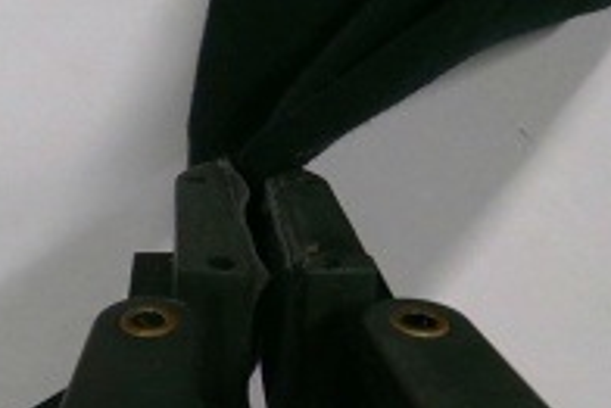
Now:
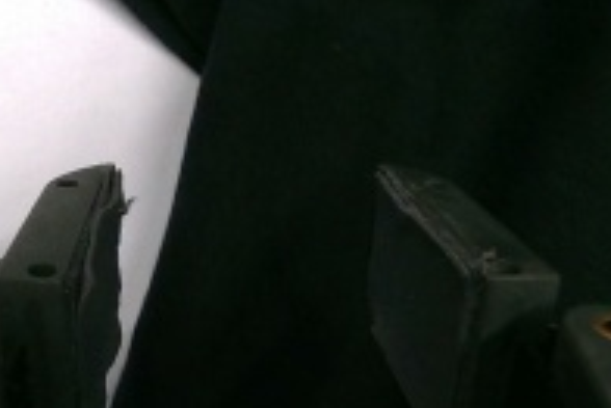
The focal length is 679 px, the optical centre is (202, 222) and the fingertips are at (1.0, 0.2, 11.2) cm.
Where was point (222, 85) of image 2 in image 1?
[226, 9]
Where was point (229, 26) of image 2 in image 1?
out of view
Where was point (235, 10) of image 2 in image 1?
out of view
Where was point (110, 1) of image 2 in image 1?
out of view
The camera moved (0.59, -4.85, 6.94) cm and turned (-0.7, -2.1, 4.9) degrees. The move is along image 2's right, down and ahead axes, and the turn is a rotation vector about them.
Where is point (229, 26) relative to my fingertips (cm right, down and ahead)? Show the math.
Match in image 1: out of view, so can't triangulate
Depth ≈ 14.5 cm
Right of the camera = (x − centre x) × depth ÷ focal length = (229 − 202) × 14.5 ÷ 679 = 0.6 cm
Down from the camera = (y − centre y) × depth ÷ focal length = (26 − 222) × 14.5 ÷ 679 = -4.2 cm
From the fingertips = (right, down, depth) − fingertips = (0.6, -4.2, 14.5) − (1.0, 0.2, 11.2) = (-0.4, -4.4, 3.3) cm
Between the fingers? no
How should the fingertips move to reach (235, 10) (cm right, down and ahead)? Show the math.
Match in image 1: out of view, so can't triangulate
Depth ≈ 14.8 cm
Right of the camera = (x − centre x) × depth ÷ focal length = (235 − 202) × 14.8 ÷ 679 = 0.7 cm
Down from the camera = (y − centre y) × depth ÷ focal length = (10 − 222) × 14.8 ÷ 679 = -4.6 cm
From the fingertips = (right, down, depth) − fingertips = (0.7, -4.6, 14.8) − (1.0, 0.2, 11.2) = (-0.3, -4.8, 3.6) cm
Between the fingers? no
